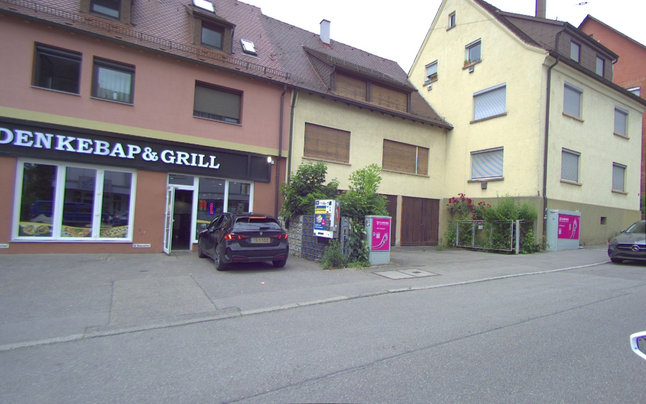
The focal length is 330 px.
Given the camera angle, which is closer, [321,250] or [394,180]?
[321,250]

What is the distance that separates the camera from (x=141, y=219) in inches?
432

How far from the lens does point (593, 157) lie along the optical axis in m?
16.6

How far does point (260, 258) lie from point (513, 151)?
12542 millimetres

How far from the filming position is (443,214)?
58.9 ft

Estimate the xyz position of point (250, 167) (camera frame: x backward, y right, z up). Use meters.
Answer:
(-12.86, -2.90, 1.38)

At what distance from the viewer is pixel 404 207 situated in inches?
665

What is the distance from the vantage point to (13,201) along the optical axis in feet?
31.1

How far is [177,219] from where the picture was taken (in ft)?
54.7

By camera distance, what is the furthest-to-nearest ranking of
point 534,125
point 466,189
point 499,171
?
point 466,189 > point 499,171 > point 534,125

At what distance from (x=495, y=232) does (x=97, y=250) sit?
1486 centimetres

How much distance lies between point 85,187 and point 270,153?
10.9 m

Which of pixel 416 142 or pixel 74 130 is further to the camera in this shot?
pixel 416 142

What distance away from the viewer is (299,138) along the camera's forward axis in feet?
45.7

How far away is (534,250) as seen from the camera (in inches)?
522

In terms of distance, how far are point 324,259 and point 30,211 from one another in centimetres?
1222

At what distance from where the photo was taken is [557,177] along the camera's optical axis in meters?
14.8

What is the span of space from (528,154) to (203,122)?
13.4 meters

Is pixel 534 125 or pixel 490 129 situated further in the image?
pixel 490 129

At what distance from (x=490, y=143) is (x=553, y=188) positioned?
10.8ft

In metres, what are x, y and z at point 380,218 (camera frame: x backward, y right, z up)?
(-9.53, 1.58, -0.38)

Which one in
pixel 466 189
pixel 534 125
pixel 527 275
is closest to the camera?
pixel 527 275

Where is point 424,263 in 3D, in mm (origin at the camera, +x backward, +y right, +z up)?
(-9840, 2936, -1693)
